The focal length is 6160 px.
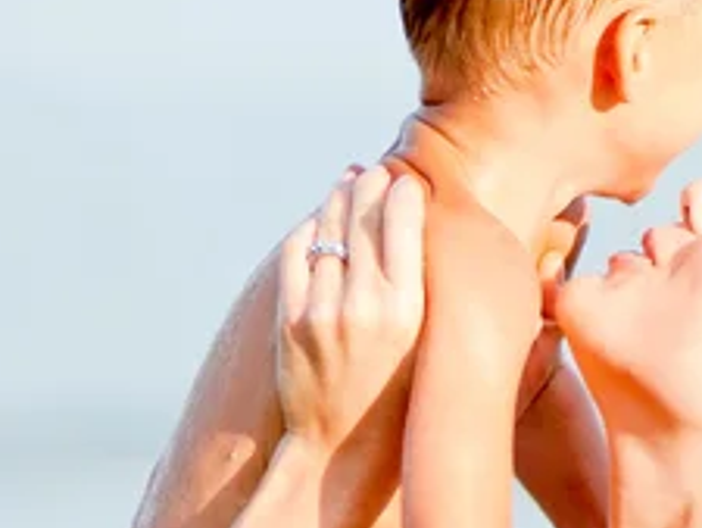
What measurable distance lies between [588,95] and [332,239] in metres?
0.43

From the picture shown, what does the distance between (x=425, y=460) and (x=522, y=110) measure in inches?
29.6

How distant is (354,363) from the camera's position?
238 inches

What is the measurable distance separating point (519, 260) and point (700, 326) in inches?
7.7

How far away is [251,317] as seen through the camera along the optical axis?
259 inches

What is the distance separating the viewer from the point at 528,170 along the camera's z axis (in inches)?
258

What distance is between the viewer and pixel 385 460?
612 cm

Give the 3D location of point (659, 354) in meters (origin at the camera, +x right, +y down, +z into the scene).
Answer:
(0.31, 0.09, 6.22)

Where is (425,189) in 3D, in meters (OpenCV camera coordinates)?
(0.08, -0.08, 6.33)

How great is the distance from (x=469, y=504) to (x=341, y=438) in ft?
0.92

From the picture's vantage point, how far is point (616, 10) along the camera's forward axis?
637cm

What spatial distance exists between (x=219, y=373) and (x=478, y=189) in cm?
37

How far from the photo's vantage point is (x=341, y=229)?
6.25 m

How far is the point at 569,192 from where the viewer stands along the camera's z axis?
6654 mm

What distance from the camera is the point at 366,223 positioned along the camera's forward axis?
6.21 meters

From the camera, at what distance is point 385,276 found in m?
6.09

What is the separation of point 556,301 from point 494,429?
0.52m

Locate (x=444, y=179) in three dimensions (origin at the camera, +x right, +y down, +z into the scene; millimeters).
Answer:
(98, -88, 6433)
